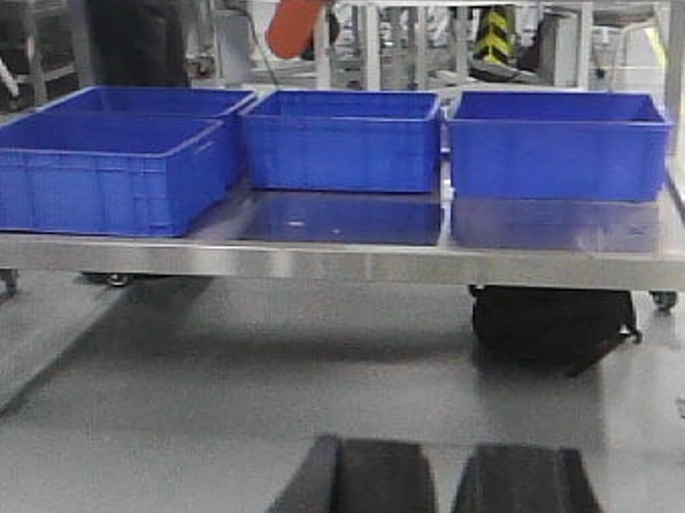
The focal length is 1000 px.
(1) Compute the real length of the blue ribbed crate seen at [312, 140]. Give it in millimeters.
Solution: Roughly 402 mm at its longest.
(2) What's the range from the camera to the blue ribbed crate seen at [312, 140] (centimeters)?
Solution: Depth: 204.8 cm.
